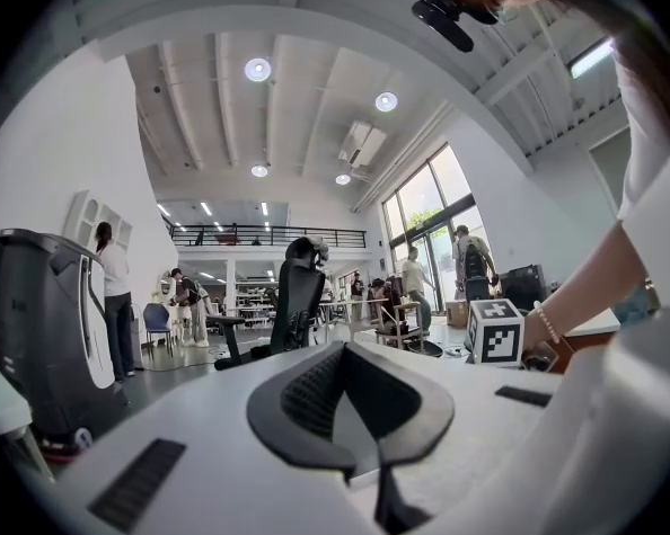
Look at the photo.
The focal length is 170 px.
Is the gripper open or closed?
It looks open
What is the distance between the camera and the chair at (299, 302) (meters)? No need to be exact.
1.0m.
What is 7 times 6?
42
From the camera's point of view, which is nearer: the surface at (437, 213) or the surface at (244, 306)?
The surface at (437, 213).
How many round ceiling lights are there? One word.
Four
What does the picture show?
A fisheye view of a bright, high-ceilinged workspace with several people, chairs and large windows, and an arm reaching in from the right beside a cube with black-and-white markers.
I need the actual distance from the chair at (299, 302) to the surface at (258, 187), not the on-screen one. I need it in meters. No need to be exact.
6.5m.
